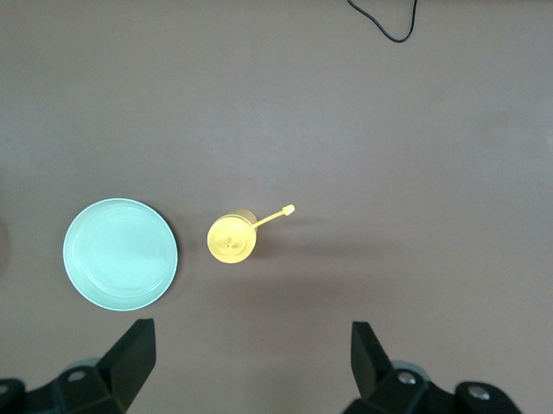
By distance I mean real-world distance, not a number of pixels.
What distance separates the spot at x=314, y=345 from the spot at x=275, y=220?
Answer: Straight line: 24 centimeters.
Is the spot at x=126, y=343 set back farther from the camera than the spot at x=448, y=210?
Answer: No
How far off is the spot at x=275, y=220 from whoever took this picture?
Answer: 60 centimeters.
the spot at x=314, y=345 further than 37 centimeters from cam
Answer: Yes
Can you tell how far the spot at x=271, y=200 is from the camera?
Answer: I'd estimate 59 centimeters.
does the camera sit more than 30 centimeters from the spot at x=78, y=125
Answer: Yes
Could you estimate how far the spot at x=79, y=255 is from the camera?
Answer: Roughly 59 centimeters.
